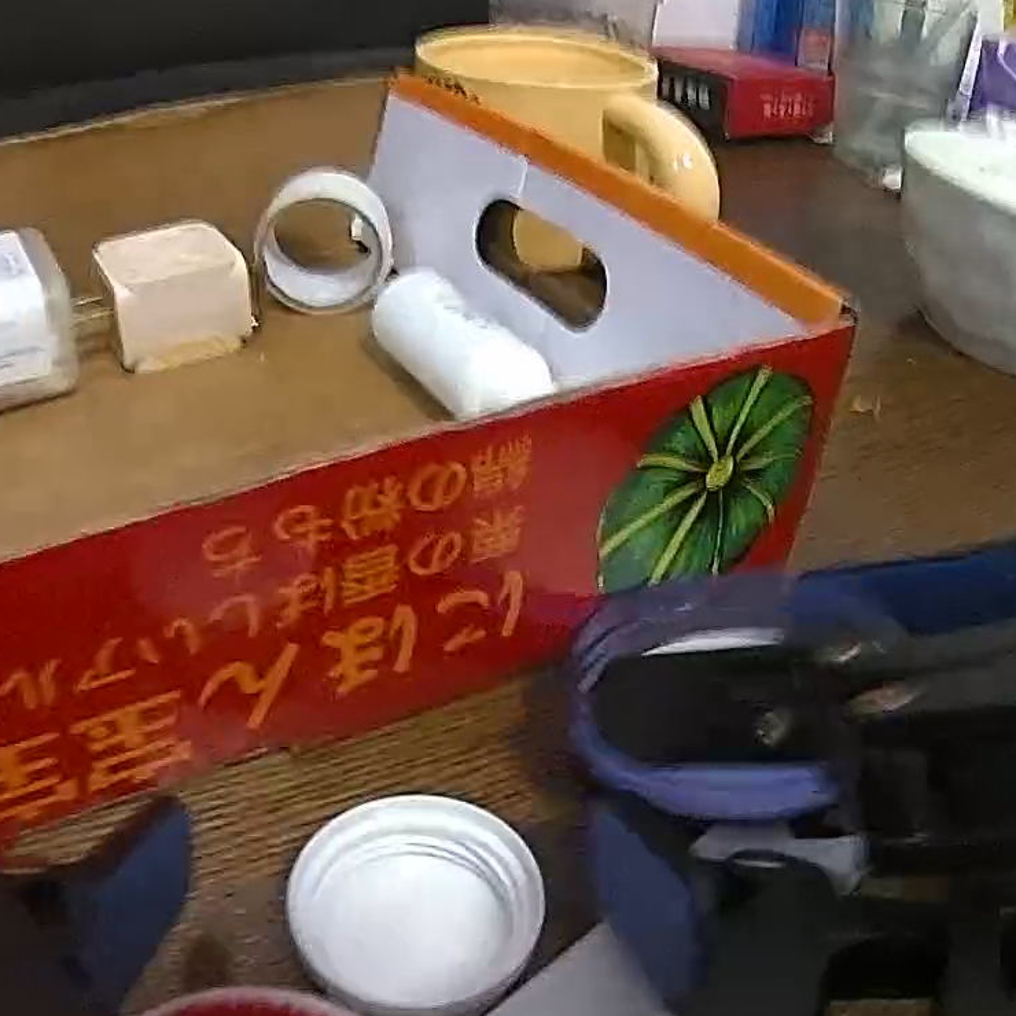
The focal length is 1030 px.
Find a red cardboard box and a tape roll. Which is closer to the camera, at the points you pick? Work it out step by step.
Red cardboard box: at (136, 581), depth: about 15.1 cm
Tape roll: at (297, 283), depth: about 33.9 cm
Compare the depths: 15.1 < 33.9
Closer: red cardboard box
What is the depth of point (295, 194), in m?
0.323
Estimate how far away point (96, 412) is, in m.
0.297
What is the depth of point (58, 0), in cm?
36.3
